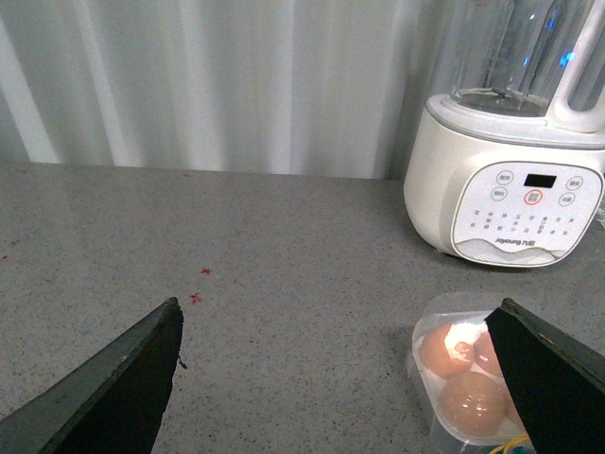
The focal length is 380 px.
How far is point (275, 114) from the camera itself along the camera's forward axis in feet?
2.034

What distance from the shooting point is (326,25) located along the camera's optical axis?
0.555 meters

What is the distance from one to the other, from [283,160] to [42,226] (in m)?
0.372

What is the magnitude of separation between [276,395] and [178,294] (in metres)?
0.161

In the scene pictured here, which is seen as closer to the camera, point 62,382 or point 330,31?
point 62,382

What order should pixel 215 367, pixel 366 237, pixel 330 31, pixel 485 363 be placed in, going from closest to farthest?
1. pixel 485 363
2. pixel 215 367
3. pixel 366 237
4. pixel 330 31

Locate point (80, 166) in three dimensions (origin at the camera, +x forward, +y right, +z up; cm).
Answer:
(68.4, -40.3, 12.0)

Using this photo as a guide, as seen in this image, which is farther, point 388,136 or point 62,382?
point 388,136

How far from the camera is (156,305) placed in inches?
15.19

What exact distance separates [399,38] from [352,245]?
32.2 centimetres

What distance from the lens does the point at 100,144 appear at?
25.96 inches

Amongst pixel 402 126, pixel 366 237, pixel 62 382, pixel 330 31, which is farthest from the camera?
pixel 402 126

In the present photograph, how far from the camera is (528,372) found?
8.5cm

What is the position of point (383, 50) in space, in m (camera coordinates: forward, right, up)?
(0.569, 0.124, 0.276)

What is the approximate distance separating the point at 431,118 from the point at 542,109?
0.118 metres

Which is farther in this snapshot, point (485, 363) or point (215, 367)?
point (215, 367)

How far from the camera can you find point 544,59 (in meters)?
0.412

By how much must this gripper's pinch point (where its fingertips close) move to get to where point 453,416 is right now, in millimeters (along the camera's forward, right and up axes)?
(156, 95, -105)

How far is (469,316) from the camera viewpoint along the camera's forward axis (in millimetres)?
310

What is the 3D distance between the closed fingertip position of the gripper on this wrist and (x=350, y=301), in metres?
0.311

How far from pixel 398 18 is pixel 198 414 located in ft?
1.842

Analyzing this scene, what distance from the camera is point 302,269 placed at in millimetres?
449

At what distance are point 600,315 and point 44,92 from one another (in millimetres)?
838

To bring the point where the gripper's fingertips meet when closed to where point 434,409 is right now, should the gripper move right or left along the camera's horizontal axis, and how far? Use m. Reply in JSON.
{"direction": "right", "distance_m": 0.086}

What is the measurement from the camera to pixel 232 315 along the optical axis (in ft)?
1.245

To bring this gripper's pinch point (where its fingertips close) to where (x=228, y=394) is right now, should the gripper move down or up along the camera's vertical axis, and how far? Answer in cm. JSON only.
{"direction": "down", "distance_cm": 10.9}

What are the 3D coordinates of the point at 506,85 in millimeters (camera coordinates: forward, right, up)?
(453, 248, 178)
